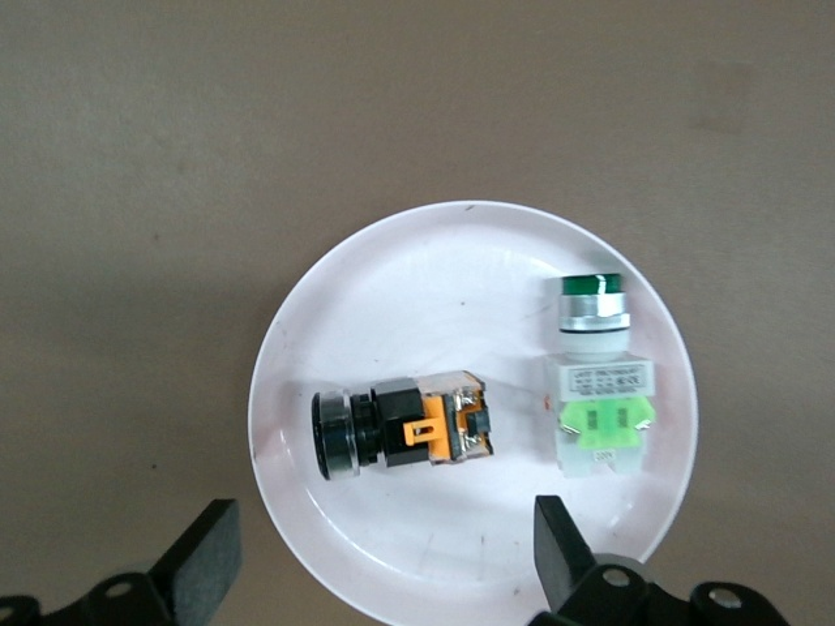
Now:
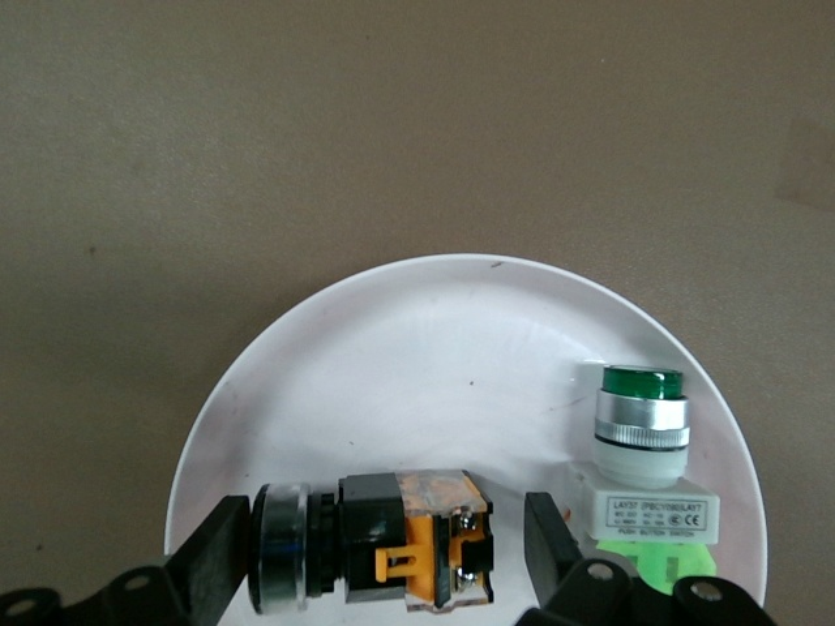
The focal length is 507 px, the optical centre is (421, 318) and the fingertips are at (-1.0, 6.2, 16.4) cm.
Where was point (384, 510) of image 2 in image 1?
[406, 397]
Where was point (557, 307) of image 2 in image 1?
[522, 236]
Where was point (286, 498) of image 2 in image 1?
[334, 399]
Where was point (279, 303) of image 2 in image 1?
[306, 259]
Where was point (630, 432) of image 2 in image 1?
[583, 321]
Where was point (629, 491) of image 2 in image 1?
[585, 364]
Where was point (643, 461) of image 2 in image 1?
[595, 341]
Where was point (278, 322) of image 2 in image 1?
[308, 273]
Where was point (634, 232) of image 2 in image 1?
[578, 170]
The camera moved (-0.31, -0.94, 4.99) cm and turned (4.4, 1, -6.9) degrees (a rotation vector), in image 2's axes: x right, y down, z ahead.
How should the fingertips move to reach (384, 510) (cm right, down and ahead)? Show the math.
Match in image 1: (406, 397)
Lens distortion: small
Without the rotation = (406, 397) rotated by (-4.4, -1, 6.9) degrees = (385, 434)
Parallax in y = 434 - 510 = -76 px
Pixels from centre = 434 - 318 = 116 px
Depth = (focal length * move down - pixels from centre * move ahead) / parallax = (507 * (-0.94) - 116 * 4.99) / (-76) = (-476.58 - 578.84) / (-76) = -1055.42 / (-76) = 13.9 cm
Right of the camera = (x - centre x) * depth / focal length = (384 - 421) * 13.9 / 507 = -1.0 cm
Down from the camera = (y - centre y) * depth / focal length = (510 - 318) * 13.9 / 507 = 5.3 cm
Offset = (right, down, depth) - fingertips = (-1.0, 5.3, 13.9) - (-1.0, 6.2, 16.4) = (0.0, -0.9, -2.5) cm
If I closed now, would that point be between the fingertips? maybe
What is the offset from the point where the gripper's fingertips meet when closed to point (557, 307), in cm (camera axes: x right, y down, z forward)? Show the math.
Match in image 1: (522, 236)
Lens distortion: small
Without the rotation = (522, 236) rotated by (-4.4, -1, 6.9) degrees = (519, 288)
Parallax in x = 519 - 557 = -38 px
Pixels from centre = 519 - 421 = 98 px
Depth = (focal length * move right - pixels from centre * move ahead) / parallax = (507 * (-0.31) - 98 * 4.99) / (-38) = (-157.17 - 489.02) / (-38) = -646.19 / (-38) = 17.0 cm
Right of the camera = (x - centre x) * depth / focal length = (557 - 421) * 17.0 / 507 = 4.6 cm
Down from the camera = (y - centre y) * depth / focal length = (307 - 318) * 17.0 / 507 = -0.4 cm
Offset = (right, down, depth) - fingertips = (4.6, -0.4, 17.0) - (-1.0, 6.2, 16.4) = (5.6, -6.6, 0.6) cm
If I closed now, would that point be between the fingertips? no
